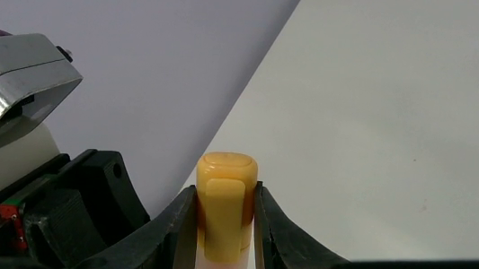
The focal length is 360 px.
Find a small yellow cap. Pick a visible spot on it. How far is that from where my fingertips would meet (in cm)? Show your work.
Where the fingertips would meet: pixel (226, 197), depth ≈ 14.9 cm
Small yellow cap: pixel (226, 175), depth ≈ 13.5 cm
Forward = object depth − fingertip depth = 13.5 − 14.9 = -1.4 cm
Right of the fingertips ≈ 0.0 cm
Down from the fingertips ≈ -1.0 cm
Distance = √(forward² + right² + down²) = √((-1.4)² + 0.0² + (-1.0)²) = 1.7 cm
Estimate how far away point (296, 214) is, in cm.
38.5
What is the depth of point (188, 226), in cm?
11.2
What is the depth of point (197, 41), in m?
0.567
